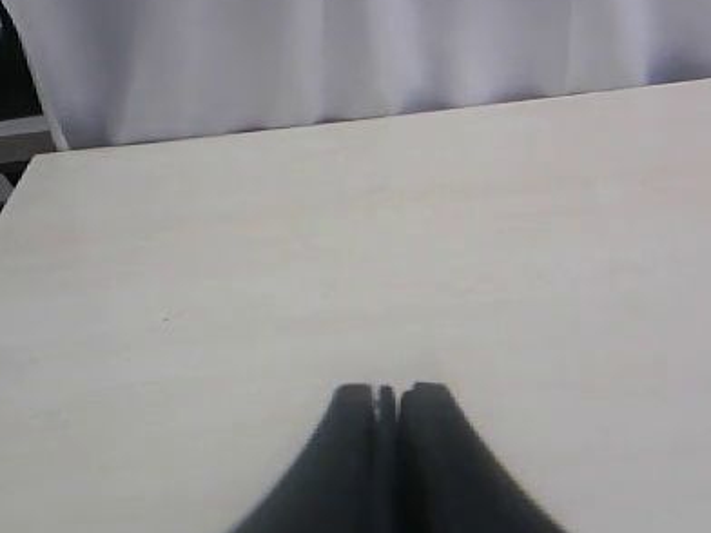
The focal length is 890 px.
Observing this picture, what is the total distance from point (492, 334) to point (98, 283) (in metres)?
0.241

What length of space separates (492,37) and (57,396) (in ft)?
1.298

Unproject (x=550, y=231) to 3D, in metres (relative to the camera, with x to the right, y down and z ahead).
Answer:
(0.117, -0.021, 0.528)

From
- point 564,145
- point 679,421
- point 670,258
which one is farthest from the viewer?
point 564,145

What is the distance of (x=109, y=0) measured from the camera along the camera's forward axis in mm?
651

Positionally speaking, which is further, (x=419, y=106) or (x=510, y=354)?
(x=419, y=106)

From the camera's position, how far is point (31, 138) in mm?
917

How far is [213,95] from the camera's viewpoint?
68.5 cm

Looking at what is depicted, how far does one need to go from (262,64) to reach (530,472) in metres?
0.402

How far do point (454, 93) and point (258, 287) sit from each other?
256 mm

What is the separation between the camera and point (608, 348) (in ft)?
1.417

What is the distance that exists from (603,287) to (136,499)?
256mm

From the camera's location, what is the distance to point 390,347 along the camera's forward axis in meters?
0.456

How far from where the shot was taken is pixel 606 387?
0.410m

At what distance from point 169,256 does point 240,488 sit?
208mm

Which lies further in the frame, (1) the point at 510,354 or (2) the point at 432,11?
(2) the point at 432,11

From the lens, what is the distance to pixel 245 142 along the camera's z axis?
68.8cm

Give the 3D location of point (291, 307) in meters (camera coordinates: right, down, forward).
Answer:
(-0.036, 0.023, 0.498)

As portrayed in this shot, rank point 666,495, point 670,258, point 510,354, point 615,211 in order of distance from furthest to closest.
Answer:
point 615,211 > point 670,258 > point 510,354 > point 666,495

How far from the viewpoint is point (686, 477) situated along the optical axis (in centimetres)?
36.0

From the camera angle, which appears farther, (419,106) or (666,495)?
(419,106)

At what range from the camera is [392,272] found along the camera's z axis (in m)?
0.511

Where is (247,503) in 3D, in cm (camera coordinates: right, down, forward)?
(-4.5, 10.0, 38.2)
